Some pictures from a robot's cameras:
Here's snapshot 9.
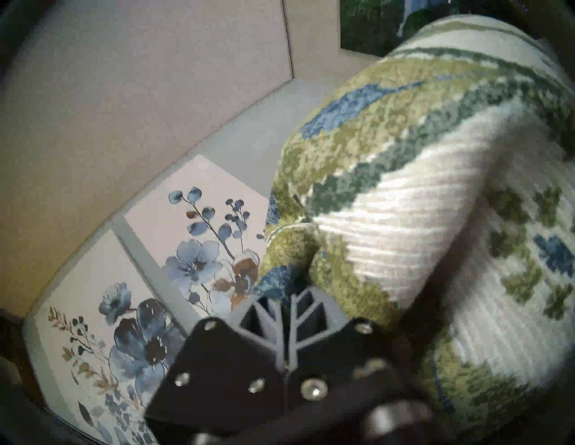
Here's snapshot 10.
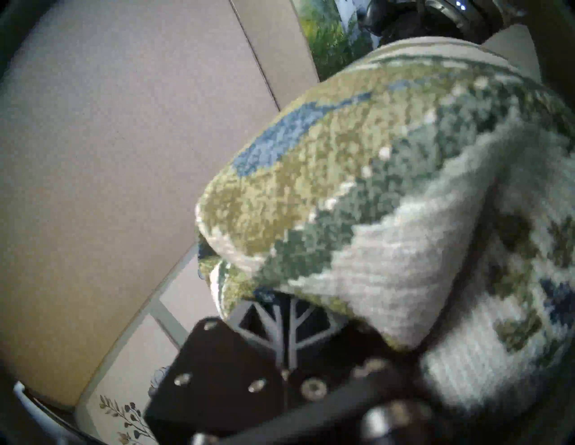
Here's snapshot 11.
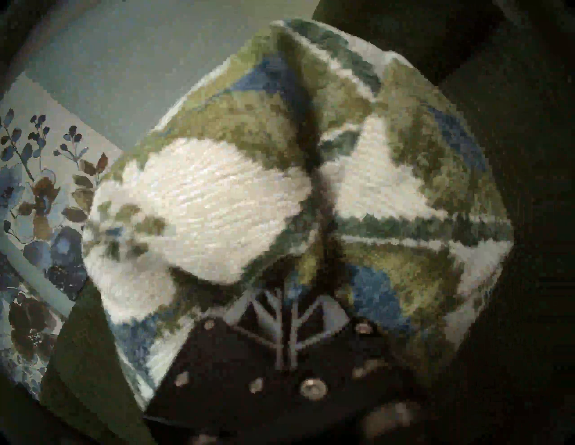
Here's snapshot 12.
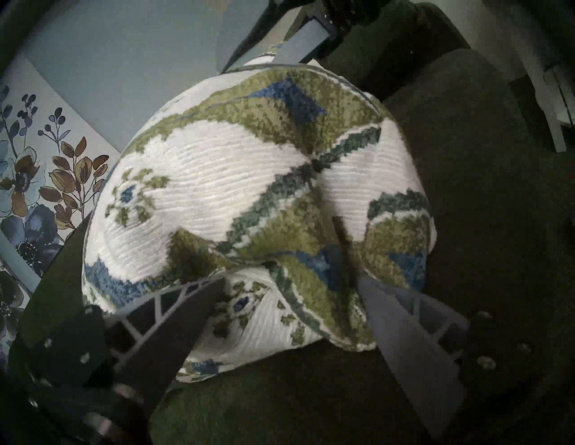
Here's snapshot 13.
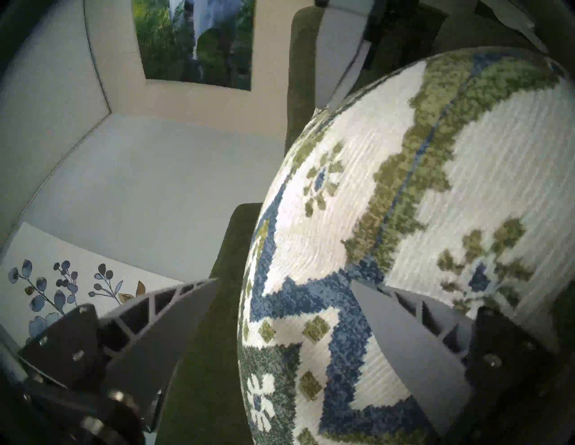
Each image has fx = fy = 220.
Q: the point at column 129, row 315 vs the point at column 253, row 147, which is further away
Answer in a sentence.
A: Ranking the point at column 129, row 315 and the point at column 253, row 147 by depth, the farther comes out as the point at column 253, row 147.
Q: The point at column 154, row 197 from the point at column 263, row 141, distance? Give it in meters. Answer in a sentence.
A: As the crow flies, the point at column 154, row 197 to the point at column 263, row 141 is 0.88 m.
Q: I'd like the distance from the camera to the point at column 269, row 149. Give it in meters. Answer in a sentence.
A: Seen from the camera, the point at column 269, row 149 lies at a depth of 1.59 m.
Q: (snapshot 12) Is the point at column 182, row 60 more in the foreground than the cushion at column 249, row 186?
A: nope
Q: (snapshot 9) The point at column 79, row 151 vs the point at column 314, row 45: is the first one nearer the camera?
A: yep
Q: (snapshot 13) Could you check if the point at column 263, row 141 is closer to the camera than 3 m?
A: yep
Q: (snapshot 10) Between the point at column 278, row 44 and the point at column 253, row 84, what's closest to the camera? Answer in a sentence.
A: Of the point at column 278, row 44 and the point at column 253, row 84, the one in front from the camera's view is the point at column 278, row 44.
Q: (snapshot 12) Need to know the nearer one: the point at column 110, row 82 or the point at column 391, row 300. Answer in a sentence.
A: Depth-wise, of the point at column 110, row 82 and the point at column 391, row 300, the nearer is the point at column 391, row 300.
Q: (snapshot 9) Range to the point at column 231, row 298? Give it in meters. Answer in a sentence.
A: The camera sees the point at column 231, row 298 at a depth of 0.89 m.
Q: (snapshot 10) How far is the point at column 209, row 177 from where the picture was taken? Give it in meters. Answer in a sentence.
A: The z-distance from the camera to the point at column 209, row 177 is 1.58 m.
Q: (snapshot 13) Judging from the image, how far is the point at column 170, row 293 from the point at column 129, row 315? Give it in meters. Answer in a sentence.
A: distance from the point at column 170, row 293 to the point at column 129, row 315 is roughly 0.02 m
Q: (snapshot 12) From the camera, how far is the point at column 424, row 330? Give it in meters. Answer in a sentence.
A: The point at column 424, row 330 sits 0.07 m from the camera.
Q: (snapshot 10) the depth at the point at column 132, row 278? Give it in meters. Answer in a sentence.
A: The distance from the camera to the point at column 132, row 278 is 1.28 m.
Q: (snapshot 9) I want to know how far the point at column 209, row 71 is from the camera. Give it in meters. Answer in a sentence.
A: From the lens, the point at column 209, row 71 is about 1.32 m away.
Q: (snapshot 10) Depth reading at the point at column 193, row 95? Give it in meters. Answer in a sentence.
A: Seen from the camera, the point at column 193, row 95 lies at a depth of 1.35 m.
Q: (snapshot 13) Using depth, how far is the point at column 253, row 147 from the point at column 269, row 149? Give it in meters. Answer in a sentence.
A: Taking depth into account, the point at column 253, row 147 and the point at column 269, row 149 are 0.12 m apart.
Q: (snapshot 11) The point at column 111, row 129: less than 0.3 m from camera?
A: nope
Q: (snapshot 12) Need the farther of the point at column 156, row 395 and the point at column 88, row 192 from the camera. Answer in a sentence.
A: Of the two, the point at column 156, row 395 and the point at column 88, row 192, the farther is the point at column 88, row 192.
